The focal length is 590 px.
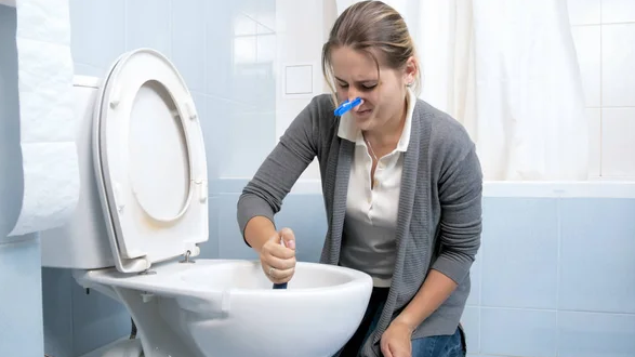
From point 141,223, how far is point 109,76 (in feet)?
0.82

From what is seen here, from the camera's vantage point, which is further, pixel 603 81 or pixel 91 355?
pixel 603 81

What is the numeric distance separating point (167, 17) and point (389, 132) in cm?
63

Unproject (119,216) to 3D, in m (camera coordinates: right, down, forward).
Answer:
(-0.31, 0.06, 0.94)

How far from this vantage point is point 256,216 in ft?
3.54

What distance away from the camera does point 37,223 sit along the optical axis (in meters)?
0.68

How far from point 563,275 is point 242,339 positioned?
0.93 meters

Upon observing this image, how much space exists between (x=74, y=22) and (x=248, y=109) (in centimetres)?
82

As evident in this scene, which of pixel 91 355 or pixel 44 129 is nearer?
pixel 44 129

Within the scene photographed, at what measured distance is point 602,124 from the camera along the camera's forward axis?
1.94 metres

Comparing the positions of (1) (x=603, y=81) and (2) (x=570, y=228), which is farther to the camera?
(1) (x=603, y=81)

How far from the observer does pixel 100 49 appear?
116 cm

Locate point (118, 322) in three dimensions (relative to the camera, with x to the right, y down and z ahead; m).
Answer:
(-0.43, 0.31, 1.27)

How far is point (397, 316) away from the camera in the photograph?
1.10 metres

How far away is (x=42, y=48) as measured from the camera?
666mm

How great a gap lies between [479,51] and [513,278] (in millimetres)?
634

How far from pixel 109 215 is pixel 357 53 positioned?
493 mm

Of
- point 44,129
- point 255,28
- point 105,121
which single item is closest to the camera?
point 44,129

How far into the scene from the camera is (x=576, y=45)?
77.3 inches

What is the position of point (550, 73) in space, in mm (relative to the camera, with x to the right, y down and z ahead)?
(634, -287, 1604)

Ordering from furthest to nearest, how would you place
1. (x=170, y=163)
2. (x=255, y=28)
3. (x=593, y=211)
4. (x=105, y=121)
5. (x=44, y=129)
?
(x=255, y=28)
(x=593, y=211)
(x=170, y=163)
(x=105, y=121)
(x=44, y=129)

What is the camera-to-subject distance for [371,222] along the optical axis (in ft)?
3.83

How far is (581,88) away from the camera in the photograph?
63.7 inches
